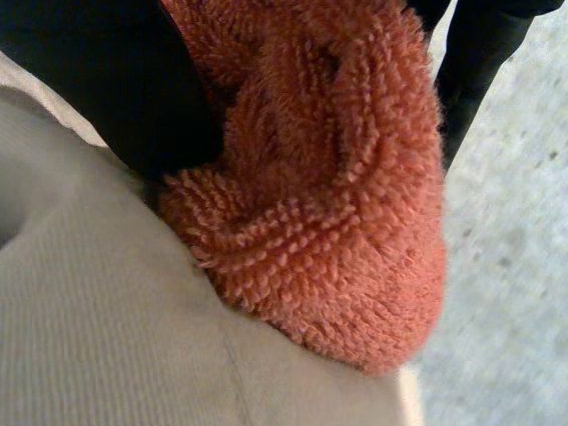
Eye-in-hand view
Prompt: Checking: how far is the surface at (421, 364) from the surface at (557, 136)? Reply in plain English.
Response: Going straight from the surface at (421, 364) to the surface at (557, 136) covers 31.9cm.

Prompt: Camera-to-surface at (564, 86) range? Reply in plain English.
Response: The surface at (564, 86) is at a depth of 47.7cm.

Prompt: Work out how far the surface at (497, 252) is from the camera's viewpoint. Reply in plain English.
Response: The camera's distance to the surface at (497, 252) comes out to 46.2cm.

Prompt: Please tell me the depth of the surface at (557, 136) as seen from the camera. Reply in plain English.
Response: The photo places the surface at (557, 136) at a depth of 47.0cm.

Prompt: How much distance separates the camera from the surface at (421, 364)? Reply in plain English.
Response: The z-distance from the camera to the surface at (421, 364) is 45.8cm.

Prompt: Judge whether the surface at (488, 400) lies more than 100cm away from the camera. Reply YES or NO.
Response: NO

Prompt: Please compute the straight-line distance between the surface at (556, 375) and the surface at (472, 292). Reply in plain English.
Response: The distance separating the surface at (556, 375) and the surface at (472, 292) is roughly 12.4cm.

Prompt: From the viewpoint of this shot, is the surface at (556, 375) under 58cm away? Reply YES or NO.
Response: YES

